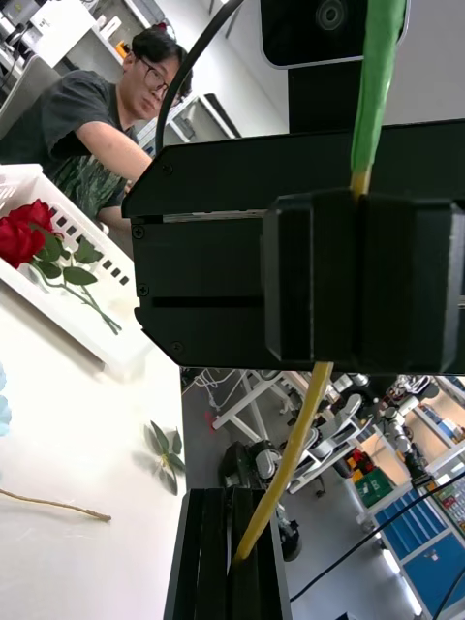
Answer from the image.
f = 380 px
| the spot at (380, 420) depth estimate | 237 centimeters |
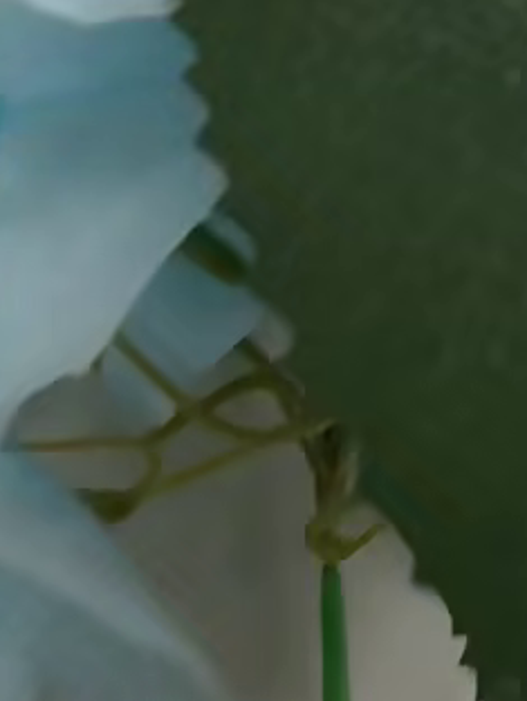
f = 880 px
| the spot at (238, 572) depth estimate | 15 centimeters |
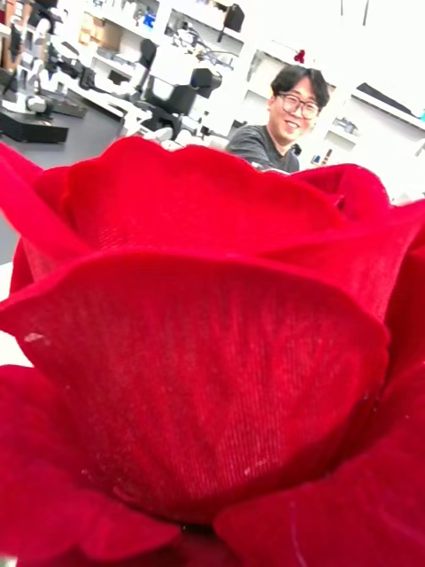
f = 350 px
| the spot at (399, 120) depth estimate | 470 centimeters |
